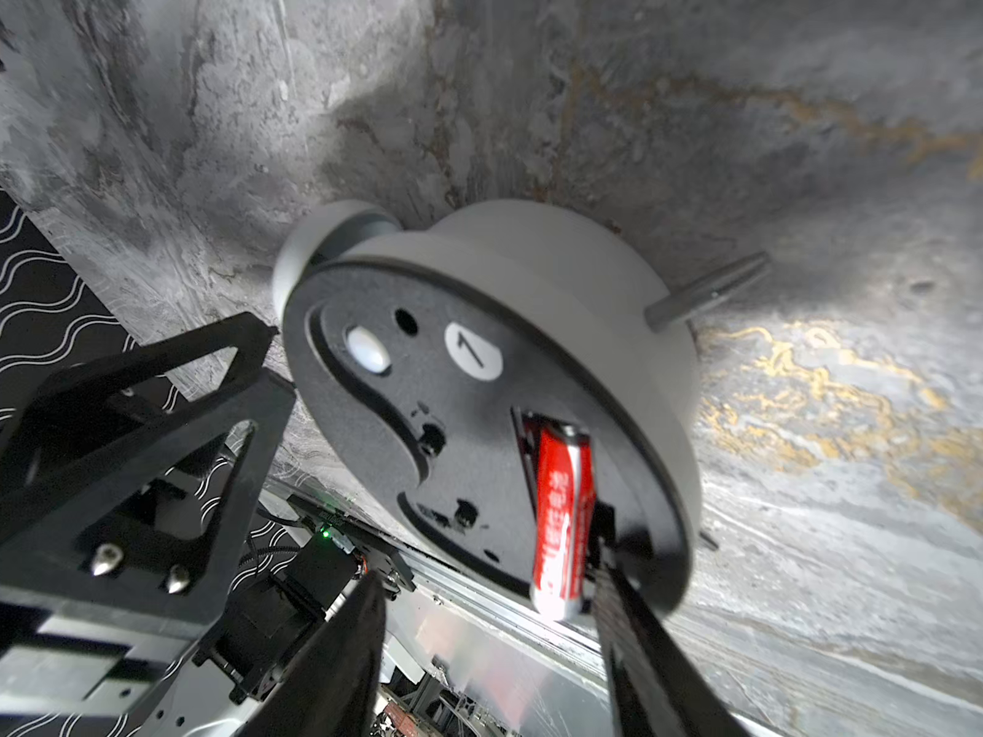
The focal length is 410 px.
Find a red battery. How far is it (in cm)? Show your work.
Location: (558, 511)
Opposite edges: (536, 520), (590, 522)
Size in pixels = √((590 − 536)² + (522 − 520)²) = 54 px
Actual size ≈ 1.3 cm
Depth = focal length × actual size / size in pixels = 410 × 1.3 / 54 = 9.9 cm
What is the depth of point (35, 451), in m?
0.139
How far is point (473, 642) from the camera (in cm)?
46.6
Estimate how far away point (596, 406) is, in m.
0.072
